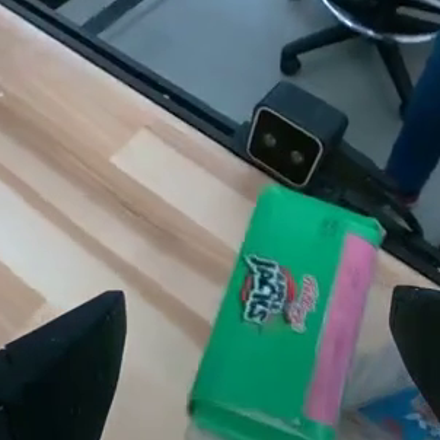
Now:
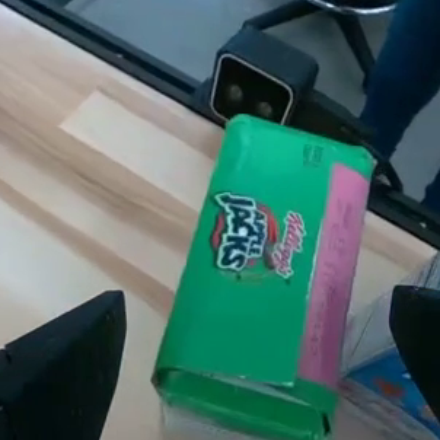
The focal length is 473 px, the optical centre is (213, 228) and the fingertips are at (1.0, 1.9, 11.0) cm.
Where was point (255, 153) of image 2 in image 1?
[281, 223]
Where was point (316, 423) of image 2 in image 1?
out of view
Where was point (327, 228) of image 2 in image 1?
[336, 290]
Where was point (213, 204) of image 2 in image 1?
[243, 264]
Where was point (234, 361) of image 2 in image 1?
[253, 399]
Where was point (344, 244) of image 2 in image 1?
[351, 303]
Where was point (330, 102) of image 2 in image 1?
[356, 154]
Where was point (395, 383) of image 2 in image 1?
[398, 422]
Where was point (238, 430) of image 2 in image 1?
out of view
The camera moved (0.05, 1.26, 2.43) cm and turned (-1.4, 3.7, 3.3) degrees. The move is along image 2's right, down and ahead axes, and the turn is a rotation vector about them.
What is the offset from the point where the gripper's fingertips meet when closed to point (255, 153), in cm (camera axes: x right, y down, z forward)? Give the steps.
In image 1: (281, 223)
Lens distortion: small
Corrected for the turn = (281, 223) rotated by (1.4, -3.7, -3.3) degrees = (249, 209)
Shift in y = 209 − 153 = 56 px
Pixels from centre = 209 − 228 = -19 px
Depth = (focal length × move down − pixels from centre × move ahead) ÷ shift = (473 × 1.26 − (-19) × 2.43) ÷ 56 = (595.98 − (-46.17)) ÷ 56 = 642.15 ÷ 56 = 11.5 cm
Right of the camera = (x − centre x) × depth ÷ focal length = (255 − 213) × 11.5 ÷ 473 = 1.0 cm
Down from the camera = (y − centre y) × depth ÷ focal length = (153 − 228) × 11.5 ÷ 473 = -1.8 cm
Offset = (right, down, depth) − fingertips = (1.0, -1.8, 11.5) − (1.0, 1.9, 11.0) = (0.0, -3.7, 0.5) cm
Would closing now pinch that exact spot? no
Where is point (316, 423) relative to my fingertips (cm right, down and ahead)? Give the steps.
In image 1: out of view, so can't triangulate
Depth ≈ 9.7 cm
Right of the camera = (x − centre x) × depth ÷ focal length = (316 − 213) × 9.7 ÷ 473 = 2.1 cm
Down from the camera = (y − centre y) × depth ÷ focal length = (423 − 228) × 9.7 ÷ 473 = 4.0 cm
Offset = (right, down, depth) − fingertips = (2.1, 4.0, 9.7) − (1.0, 1.9, 11.0) = (1.1, 2.1, -1.3) cm
Would closing now pinch that exact spot? maybe
